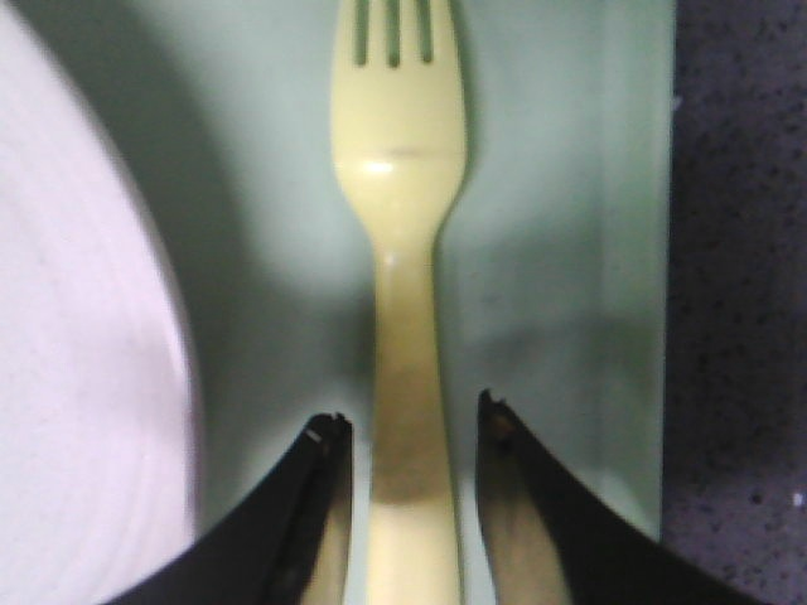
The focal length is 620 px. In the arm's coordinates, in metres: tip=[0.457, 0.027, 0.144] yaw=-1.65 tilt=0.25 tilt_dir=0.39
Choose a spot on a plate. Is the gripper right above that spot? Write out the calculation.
Plate: at (98, 434)
Going straight down, the gripper lands at: (422, 431)
Gap right in the picture ≈ -0.073 m
Gap up in the picture ≈ -0.002 m
Picture right, in the arm's axes = (cos(yaw), sin(yaw)) = (cos(-1.65), sin(-1.65)) = (-0.079, -0.997)
Picture up, in the arm's axes = (-sin(yaw), cos(yaw)) = (0.997, -0.079)
Move = gap right * picture right + gap up * picture up = -0.073 * (-0.079, -0.997) + (-0.002) * (0.997, -0.079) = (0.004, 0.073) m
New position = tip + move = (0.457, 0.027) + (0.004, 0.073) = (0.461, 0.100) m
Length of the move = sqrt(0.004^2 + 0.073^2) = 0.073 m
Lined up (within 0.02 m)? 0.073 >= 0.02, so no
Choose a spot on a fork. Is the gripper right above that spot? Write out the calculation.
Fork: at (396, 93)
Going straight down, the gripper lands at: (422, 431)
Gap right in the picture ≈ -0.002 m
Gap up in the picture ≈ 0.068 m
Picture right, in the arm's axes = (cos(yaw), sin(yaw)) = (cos(-1.65), sin(-1.65)) = (-0.079, -0.997)
Picture up, in the arm's axes = (-sin(yaw), cos(yaw)) = (0.997, -0.079)
Move = gap right * picture right + gap up * picture up = -0.002 * (-0.079, -0.997) + 0.068 * (0.997, -0.079) = (0.068, -0.003) m
New position = tip + move = (0.457, 0.027) + (0.068, -0.003) = (0.525, 0.024) m
Length of the move = sqrt(0.068^2 + (-0.003)^2) = 0.068 m
Lined up (within 0.02 m)? 0.068 >= 0.02, so no
